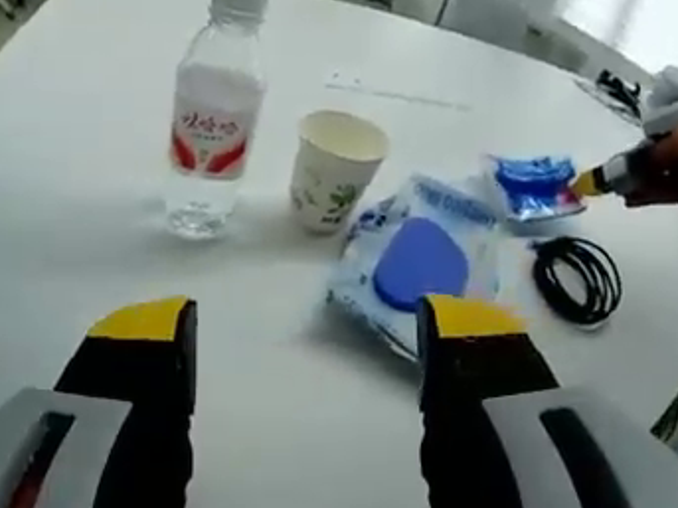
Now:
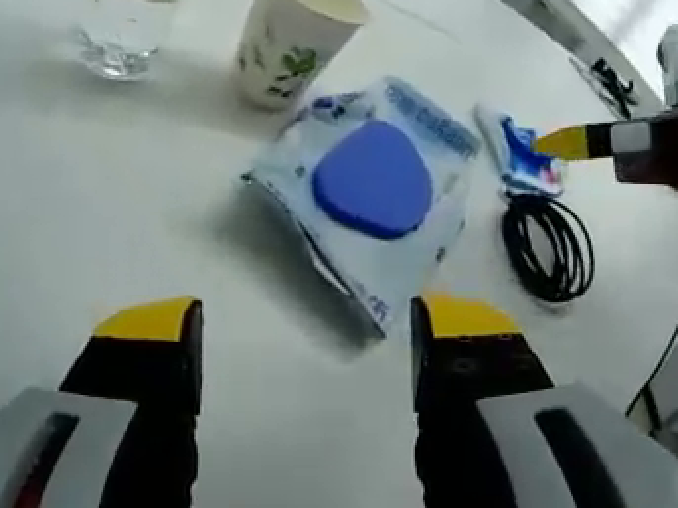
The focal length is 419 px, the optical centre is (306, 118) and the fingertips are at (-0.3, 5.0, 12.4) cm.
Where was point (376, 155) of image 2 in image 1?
[418, 247]
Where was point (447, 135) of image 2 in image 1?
[471, 212]
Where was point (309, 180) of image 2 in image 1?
[371, 284]
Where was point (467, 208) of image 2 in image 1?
[500, 269]
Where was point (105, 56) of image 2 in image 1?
[188, 221]
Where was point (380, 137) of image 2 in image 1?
[417, 231]
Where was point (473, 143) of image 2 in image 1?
[494, 214]
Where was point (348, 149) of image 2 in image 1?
[395, 249]
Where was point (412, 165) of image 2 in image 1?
[446, 247]
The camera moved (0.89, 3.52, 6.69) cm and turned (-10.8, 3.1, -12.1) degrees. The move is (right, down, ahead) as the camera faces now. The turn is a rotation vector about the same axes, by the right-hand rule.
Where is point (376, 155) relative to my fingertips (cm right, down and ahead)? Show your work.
In image 1: (418, 247)
Lens distortion: too large to triangulate
Depth ≈ 28.3 cm
Right of the camera = (x - centre x) · depth / focal length = (376 - 306) · 28.3 / 419 = 4.7 cm
Down from the camera = (y - centre y) · depth / focal length = (155 - 118) · 28.3 / 419 = 2.5 cm
Offset = (right, down, depth) - fingertips = (4.7, 2.5, 28.3) - (-0.3, 5.0, 12.4) = (5.0, -2.5, 15.9) cm
If I closed now, would that point be between the fingertips? no
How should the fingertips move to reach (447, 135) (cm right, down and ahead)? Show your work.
In image 1: (471, 212)
Lens distortion: too large to triangulate
Depth ≈ 33.3 cm
Right of the camera ≈ 11.7 cm
Down from the camera ≈ 1.4 cm
Offset = (right, down, depth) - fingertips = (11.7, 1.4, 33.3) - (-0.3, 5.0, 12.4) = (12.0, -3.6, 20.9) cm
If I closed now, would that point be between the fingertips? no
